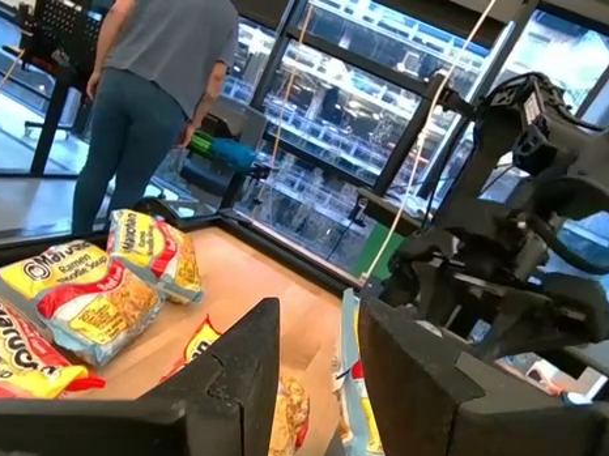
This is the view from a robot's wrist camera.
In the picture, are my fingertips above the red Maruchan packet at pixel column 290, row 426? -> Yes.
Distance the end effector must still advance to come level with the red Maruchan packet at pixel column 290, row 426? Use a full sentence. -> The forward distance from the fingertips along the approach axis to the red Maruchan packet at pixel column 290, row 426 is 5.9in.
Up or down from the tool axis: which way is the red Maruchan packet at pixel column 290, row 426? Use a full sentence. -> In the gripper's frame, the vertical direction toward the red Maruchan packet at pixel column 290, row 426 is down.
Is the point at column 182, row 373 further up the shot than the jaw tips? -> No.
